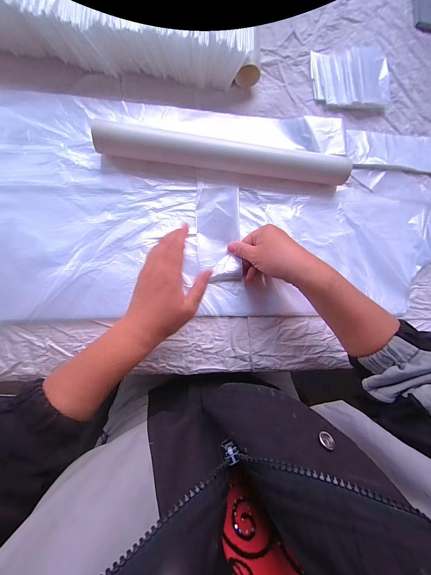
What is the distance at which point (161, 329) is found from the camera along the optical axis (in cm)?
25.8

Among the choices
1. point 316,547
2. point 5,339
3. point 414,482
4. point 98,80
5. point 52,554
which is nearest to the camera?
point 316,547

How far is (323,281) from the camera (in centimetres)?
26.1

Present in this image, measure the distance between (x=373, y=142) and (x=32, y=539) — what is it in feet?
1.98

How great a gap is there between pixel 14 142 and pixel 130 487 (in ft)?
1.37

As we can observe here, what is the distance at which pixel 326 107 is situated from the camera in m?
0.39

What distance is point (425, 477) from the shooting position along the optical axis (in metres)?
0.16

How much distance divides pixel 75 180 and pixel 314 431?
389 mm

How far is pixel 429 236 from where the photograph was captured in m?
0.39

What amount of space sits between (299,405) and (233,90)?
1.460ft

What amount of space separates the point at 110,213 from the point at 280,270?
0.790ft

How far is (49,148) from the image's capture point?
1.040 feet

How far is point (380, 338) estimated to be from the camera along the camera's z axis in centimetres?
25.6

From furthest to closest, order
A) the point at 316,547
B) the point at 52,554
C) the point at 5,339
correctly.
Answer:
the point at 5,339 > the point at 52,554 > the point at 316,547

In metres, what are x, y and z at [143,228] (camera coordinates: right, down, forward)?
(-0.102, -0.083, 0.330)

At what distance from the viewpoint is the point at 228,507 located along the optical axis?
172 millimetres

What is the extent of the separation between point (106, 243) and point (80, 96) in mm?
213

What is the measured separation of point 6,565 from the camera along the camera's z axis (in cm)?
13.0

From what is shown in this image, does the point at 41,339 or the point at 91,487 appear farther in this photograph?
the point at 41,339

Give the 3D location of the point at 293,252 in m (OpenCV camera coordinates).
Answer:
(0.093, -0.042, 0.278)

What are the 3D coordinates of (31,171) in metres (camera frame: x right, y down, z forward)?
(-0.245, -0.155, 0.311)

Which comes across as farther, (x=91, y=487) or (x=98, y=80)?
(x=98, y=80)

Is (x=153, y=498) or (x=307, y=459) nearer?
(x=307, y=459)
